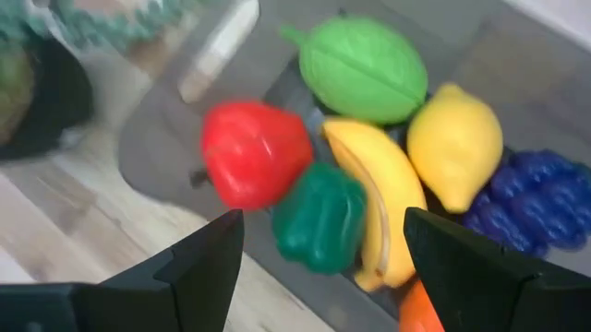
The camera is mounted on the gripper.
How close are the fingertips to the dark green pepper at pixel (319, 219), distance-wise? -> 29 mm.
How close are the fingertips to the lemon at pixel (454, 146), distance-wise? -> 75 mm.
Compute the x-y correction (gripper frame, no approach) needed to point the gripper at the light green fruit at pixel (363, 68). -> 21 mm right, 50 mm up.
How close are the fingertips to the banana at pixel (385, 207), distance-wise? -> 50 mm.
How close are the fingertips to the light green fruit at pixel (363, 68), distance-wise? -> 76 mm.
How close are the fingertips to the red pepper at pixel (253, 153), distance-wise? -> 52 mm.
